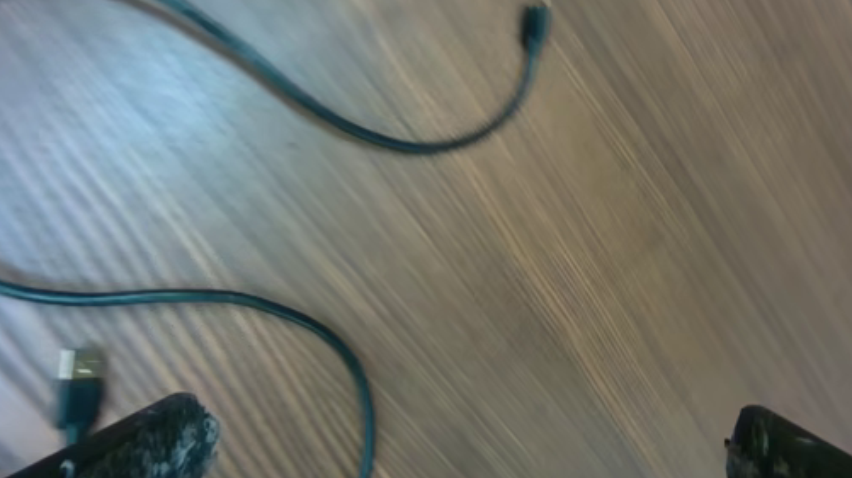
**Question:** The small plug @ (84, 366), relative to the gripper: left side or right side?
**Answer:** Left.

**Question:** Along the direction of approach, how far does the small plug @ (84, 366) lie ahead of the tips?
**Answer:** 0.113 m.

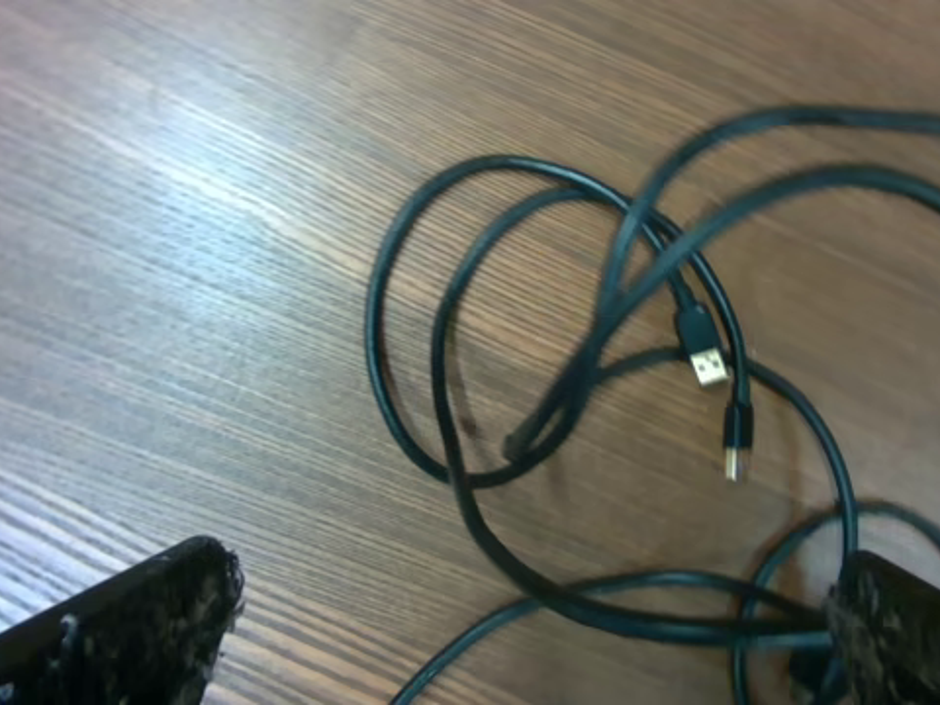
**Question:** The small USB plug @ (692, 322), relative to the gripper: left side or right side?
**Answer:** Right.

**Question:** Along the direction of approach, how far does the small USB plug @ (692, 322) lie ahead of the tips?
**Answer:** 0.168 m.

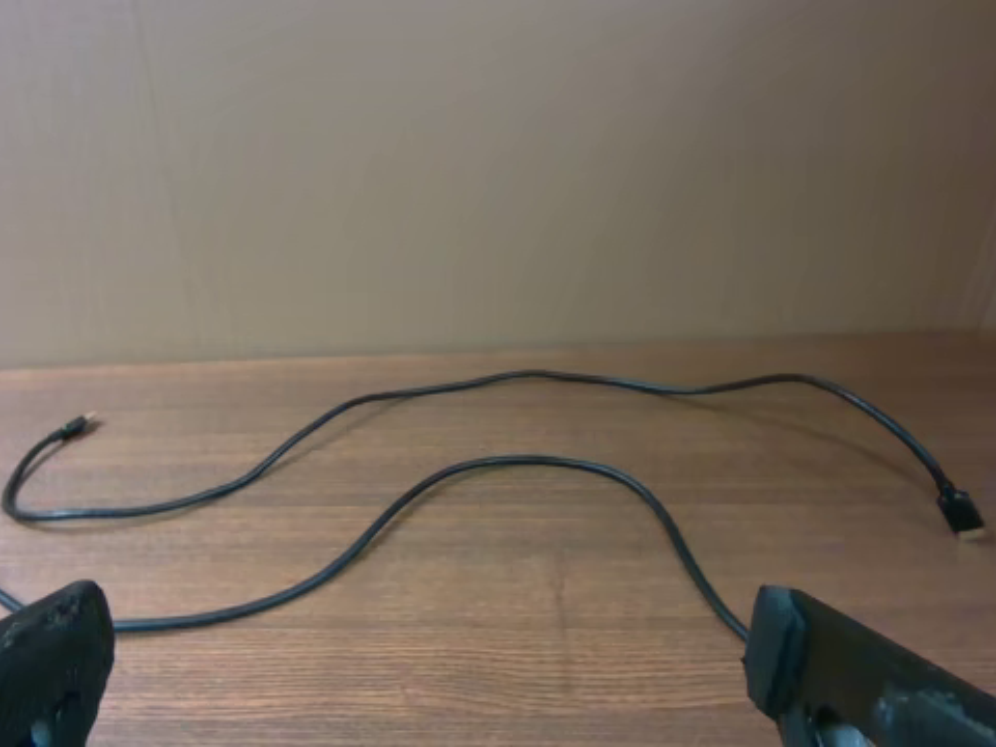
**Question:** The small plug @ (955, 501), relative to the gripper: left side or right side?
**Answer:** Right.

**Question:** Along the direction of approach, how far does the small plug @ (955, 501) lie ahead of the tips?
**Answer:** 0.238 m.

